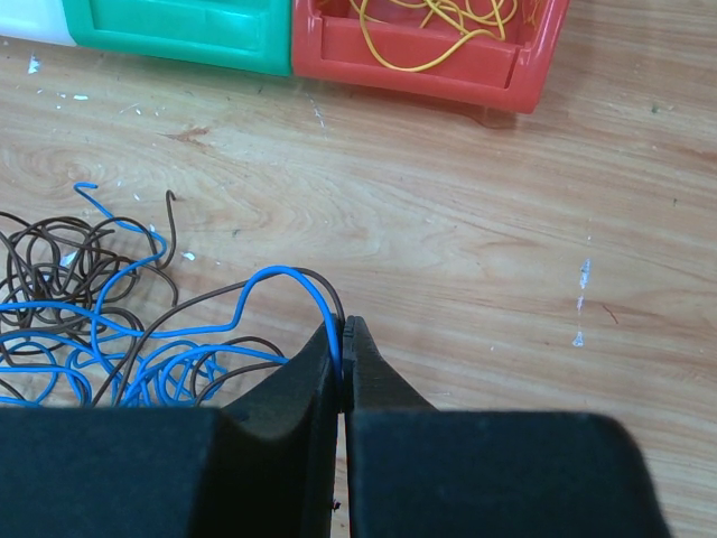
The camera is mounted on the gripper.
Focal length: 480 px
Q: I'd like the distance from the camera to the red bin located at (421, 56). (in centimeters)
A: Approximately 22.2 cm
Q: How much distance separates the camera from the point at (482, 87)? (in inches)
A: Approximately 8.8 in
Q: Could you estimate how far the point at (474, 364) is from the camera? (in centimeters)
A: Approximately 21.4 cm
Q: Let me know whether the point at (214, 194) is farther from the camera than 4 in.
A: Yes
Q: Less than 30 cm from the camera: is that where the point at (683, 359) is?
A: Yes
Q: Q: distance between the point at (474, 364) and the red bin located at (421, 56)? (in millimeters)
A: Approximately 143 mm
